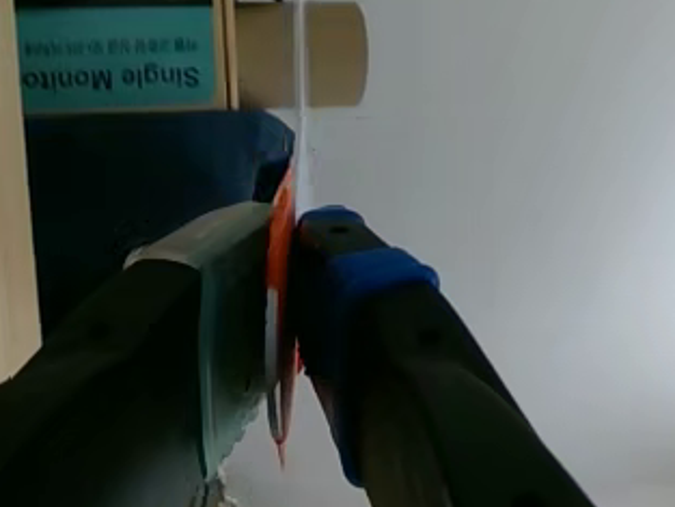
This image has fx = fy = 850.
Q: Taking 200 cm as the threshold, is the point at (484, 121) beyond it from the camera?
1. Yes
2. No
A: 2
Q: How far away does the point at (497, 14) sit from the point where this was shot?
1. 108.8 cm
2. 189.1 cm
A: 1
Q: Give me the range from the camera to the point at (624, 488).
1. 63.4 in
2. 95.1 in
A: 2
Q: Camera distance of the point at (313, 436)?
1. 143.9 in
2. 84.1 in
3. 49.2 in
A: 2
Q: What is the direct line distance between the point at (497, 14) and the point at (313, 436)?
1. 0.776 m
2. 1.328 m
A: 2
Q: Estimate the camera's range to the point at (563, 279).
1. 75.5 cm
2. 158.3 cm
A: 2
